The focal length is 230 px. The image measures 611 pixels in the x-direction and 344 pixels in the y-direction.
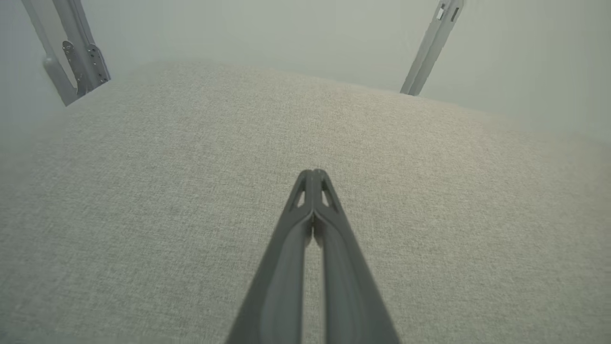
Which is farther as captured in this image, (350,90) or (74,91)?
(74,91)

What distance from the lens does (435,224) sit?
20.2cm

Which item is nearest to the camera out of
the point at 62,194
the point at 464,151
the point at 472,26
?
the point at 62,194

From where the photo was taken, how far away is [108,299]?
0.426 ft

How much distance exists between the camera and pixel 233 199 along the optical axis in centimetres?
18.7

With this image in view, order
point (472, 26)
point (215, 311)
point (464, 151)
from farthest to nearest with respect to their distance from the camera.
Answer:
point (472, 26) > point (464, 151) > point (215, 311)

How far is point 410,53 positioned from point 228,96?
531 millimetres

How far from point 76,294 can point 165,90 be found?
239 millimetres

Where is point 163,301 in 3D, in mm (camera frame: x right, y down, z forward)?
(-85, 81, 134)

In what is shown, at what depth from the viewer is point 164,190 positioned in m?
0.183

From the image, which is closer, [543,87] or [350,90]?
[350,90]

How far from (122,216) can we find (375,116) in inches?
11.50

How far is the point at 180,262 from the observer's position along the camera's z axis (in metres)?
0.150

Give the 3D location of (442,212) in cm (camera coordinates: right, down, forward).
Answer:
(12.5, 4.4, 21.2)

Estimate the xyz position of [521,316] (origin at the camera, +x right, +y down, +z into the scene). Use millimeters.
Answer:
(158, 110, 161)

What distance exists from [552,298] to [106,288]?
320mm

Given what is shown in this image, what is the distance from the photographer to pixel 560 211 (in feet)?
0.795

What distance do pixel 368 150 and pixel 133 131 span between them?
0.245m

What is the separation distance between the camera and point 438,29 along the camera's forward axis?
1.860ft

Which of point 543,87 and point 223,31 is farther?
point 543,87

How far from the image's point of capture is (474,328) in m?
0.152

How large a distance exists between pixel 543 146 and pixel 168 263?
50.6 cm

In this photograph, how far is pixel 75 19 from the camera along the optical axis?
552mm
